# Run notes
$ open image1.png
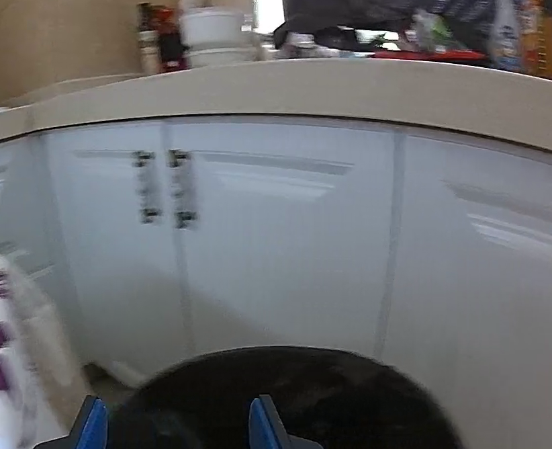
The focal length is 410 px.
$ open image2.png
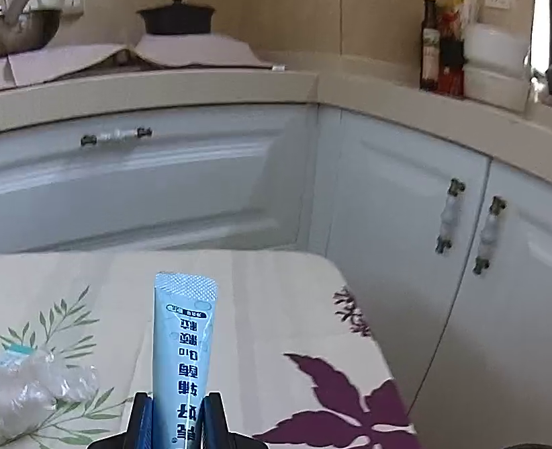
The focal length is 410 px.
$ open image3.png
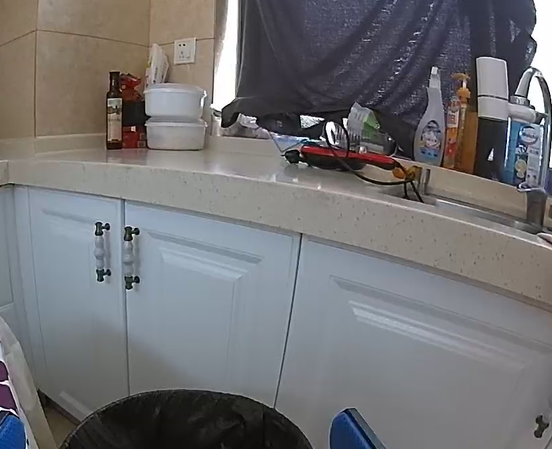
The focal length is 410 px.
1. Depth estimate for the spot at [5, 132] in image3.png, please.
104.0 cm
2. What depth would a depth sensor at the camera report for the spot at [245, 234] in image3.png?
61.3 cm
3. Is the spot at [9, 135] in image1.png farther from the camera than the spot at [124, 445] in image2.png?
Yes
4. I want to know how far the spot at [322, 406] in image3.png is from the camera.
59.8 cm
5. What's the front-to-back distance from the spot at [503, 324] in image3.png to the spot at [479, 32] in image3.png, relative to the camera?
51.2 cm
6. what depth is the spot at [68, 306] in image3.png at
85.3 cm
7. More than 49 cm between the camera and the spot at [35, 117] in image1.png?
Yes
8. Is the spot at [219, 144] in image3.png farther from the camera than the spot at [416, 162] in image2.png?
Yes
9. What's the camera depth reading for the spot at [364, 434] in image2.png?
22.9 cm
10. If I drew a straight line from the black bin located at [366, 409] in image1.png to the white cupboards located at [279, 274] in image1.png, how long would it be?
25.9 cm
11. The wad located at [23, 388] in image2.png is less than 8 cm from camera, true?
No
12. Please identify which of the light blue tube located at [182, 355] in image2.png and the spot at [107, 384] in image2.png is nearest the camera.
The light blue tube located at [182, 355] in image2.png
